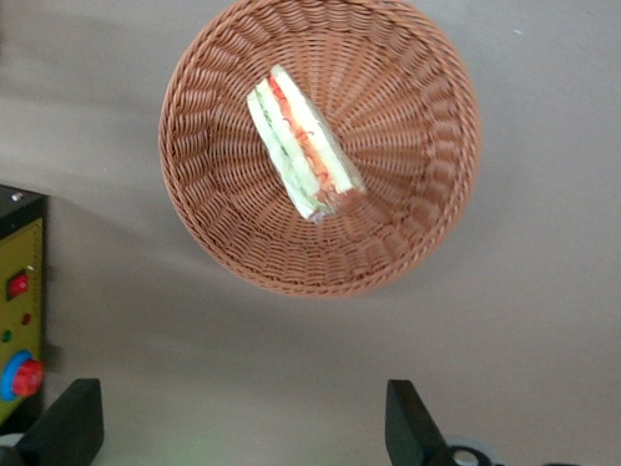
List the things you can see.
Woven basket, wrapped sandwich, yellow and black control box, black gripper fingers

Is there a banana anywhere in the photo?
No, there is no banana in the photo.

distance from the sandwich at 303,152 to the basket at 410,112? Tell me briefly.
Best guess: 132 millimetres.

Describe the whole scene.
A round, brown woven basket sits on a plain grey surface with a wrapped sandwich inside it. At the left edge is part of a yellow and black box with a red button on a blue ring. Two dark gripper fingers reach in from the bottom of the view.

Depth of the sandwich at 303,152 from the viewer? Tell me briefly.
Roughly 399 millimetres.

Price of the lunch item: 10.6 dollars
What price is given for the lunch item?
The lunch item is priced at 10.6 dollars.

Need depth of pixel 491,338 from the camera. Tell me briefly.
I'd say 565 millimetres.

